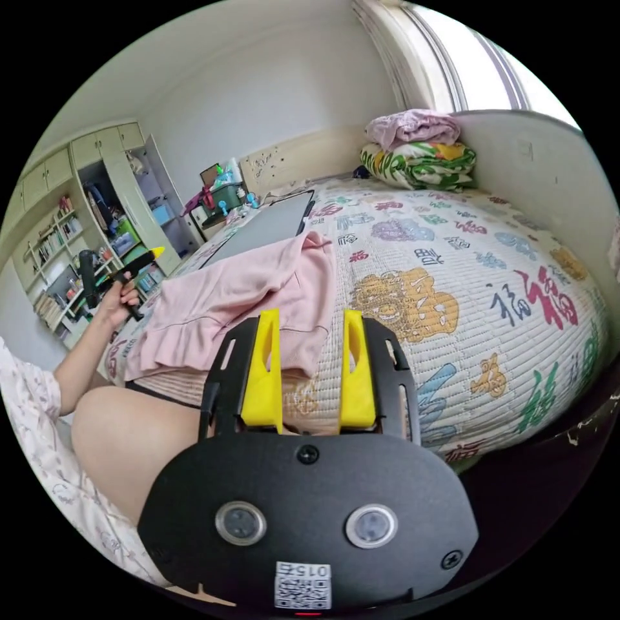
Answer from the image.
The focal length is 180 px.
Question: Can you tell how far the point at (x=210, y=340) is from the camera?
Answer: ~363 mm

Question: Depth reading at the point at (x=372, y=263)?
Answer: ~451 mm

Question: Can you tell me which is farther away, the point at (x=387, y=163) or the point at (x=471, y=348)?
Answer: the point at (x=387, y=163)

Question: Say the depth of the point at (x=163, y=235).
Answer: ~2392 mm

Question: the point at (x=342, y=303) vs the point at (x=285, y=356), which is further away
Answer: the point at (x=342, y=303)

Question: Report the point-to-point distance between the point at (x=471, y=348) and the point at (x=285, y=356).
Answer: ~318 mm

